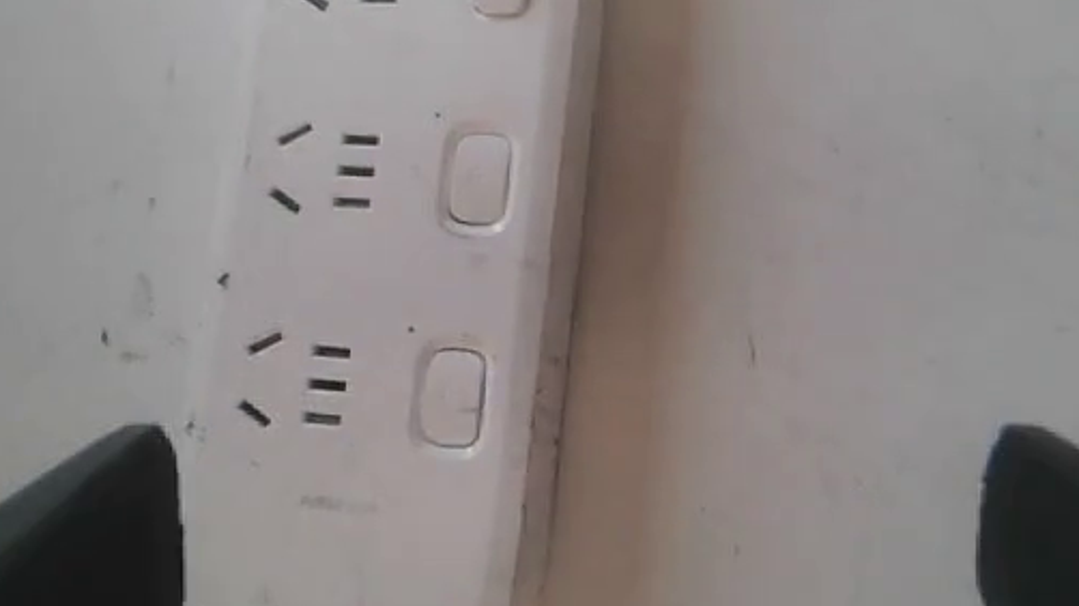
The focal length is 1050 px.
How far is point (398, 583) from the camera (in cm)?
19.2
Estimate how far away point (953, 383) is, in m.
0.203
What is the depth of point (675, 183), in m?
0.225
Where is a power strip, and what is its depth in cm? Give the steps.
Position in the image: (370, 465)
Opposite edges: (239, 183), (579, 220)
Size in the image = √((579 − 239)² + (220 − 183)²) = 342 px
Real size ≈ 6.8 cm
Distance from the camera = focal length × real size / size in the image = 1050 × 6.8 / 342 = 20.9 cm
